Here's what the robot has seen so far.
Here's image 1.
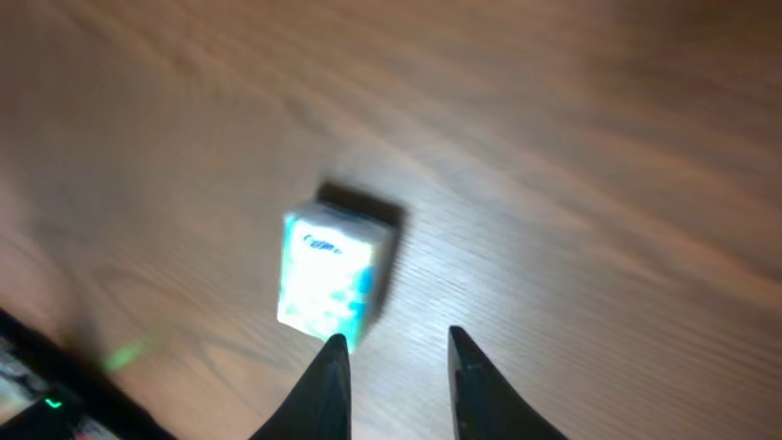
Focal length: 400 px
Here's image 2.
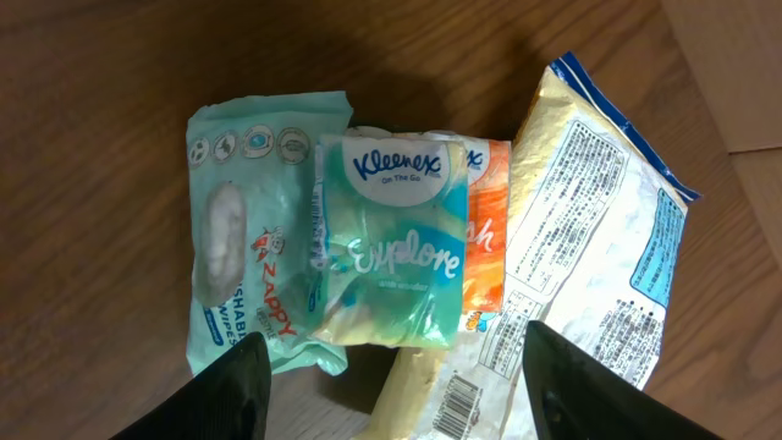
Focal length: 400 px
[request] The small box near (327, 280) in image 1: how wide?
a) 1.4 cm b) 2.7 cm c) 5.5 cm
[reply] c)
